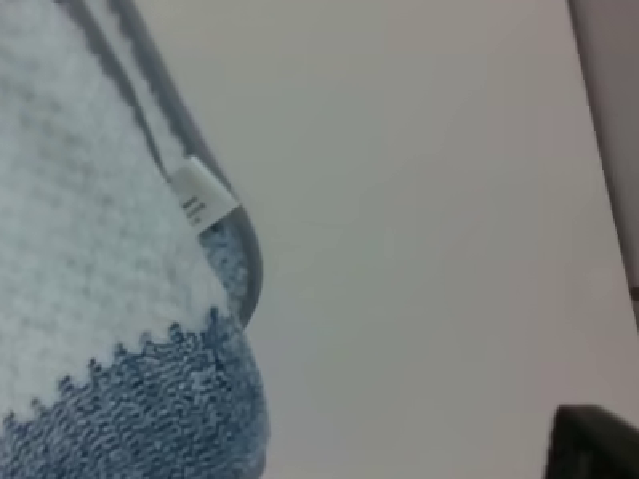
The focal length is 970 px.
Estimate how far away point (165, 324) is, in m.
0.263
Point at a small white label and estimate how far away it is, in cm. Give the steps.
Position in the image: (205, 201)
Opposite edges: (180, 167), (219, 220)
Apparent size = √((219 − 180)² + (220 − 167)²) = 66 px
Physical size ≈ 2.0 cm
Distance from the camera = focal length × physical size / apparent size = 970 × 2.0 / 66 = 29.4 cm
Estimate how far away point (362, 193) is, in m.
0.335
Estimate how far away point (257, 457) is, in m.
0.275
